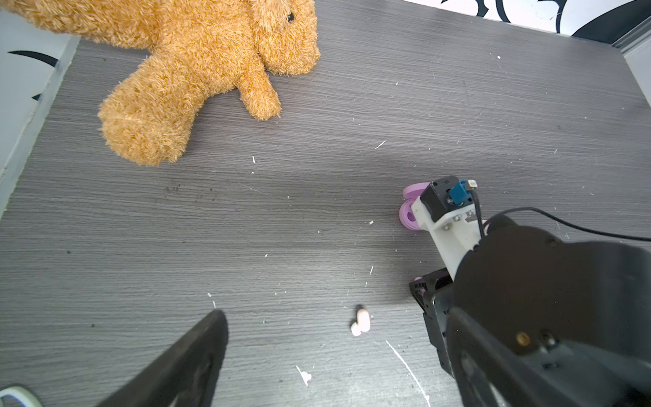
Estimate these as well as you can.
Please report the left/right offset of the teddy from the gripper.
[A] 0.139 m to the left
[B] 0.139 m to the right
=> [A]
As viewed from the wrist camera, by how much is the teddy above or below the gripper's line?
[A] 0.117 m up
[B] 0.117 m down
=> [A]
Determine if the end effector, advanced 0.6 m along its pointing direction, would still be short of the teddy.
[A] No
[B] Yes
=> [A]
